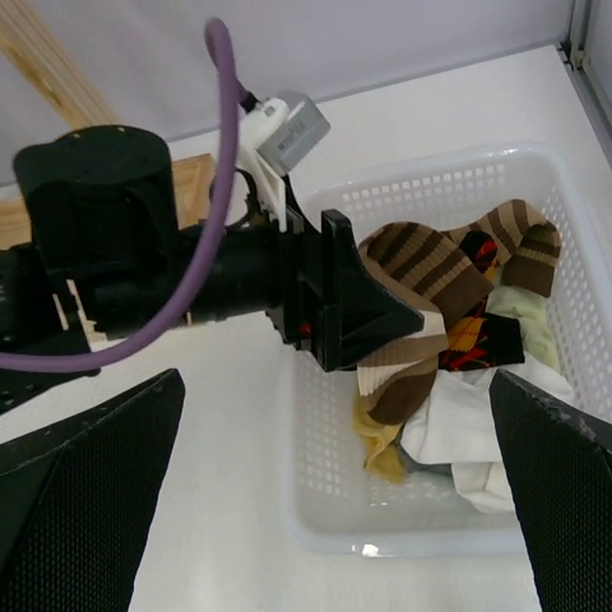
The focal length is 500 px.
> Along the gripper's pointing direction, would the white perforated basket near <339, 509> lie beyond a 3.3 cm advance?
Yes
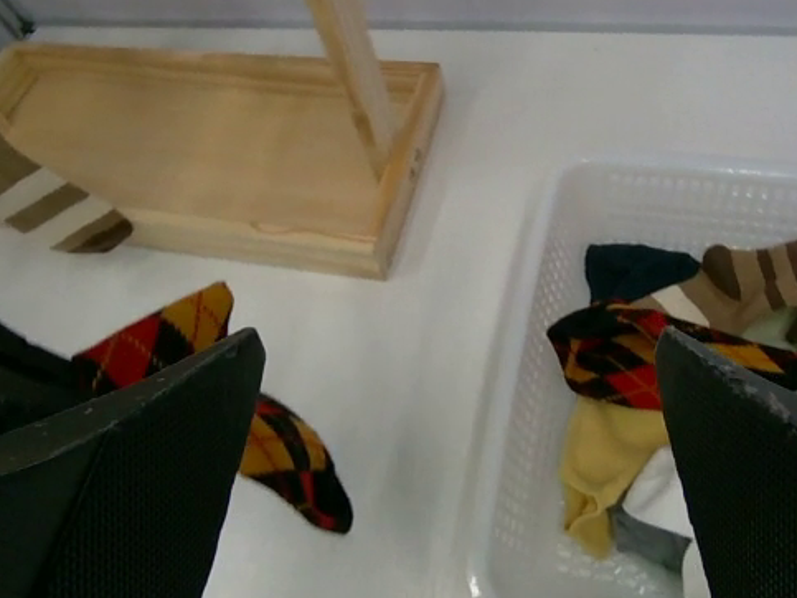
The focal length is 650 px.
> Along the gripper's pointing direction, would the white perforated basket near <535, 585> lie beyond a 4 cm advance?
No
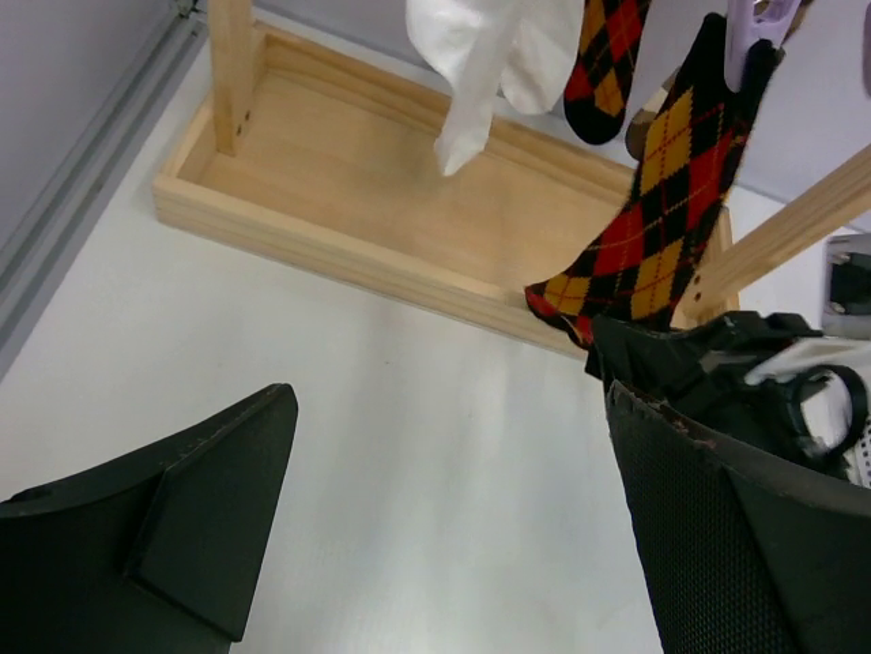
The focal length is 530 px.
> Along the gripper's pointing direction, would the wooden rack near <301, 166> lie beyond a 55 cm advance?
No
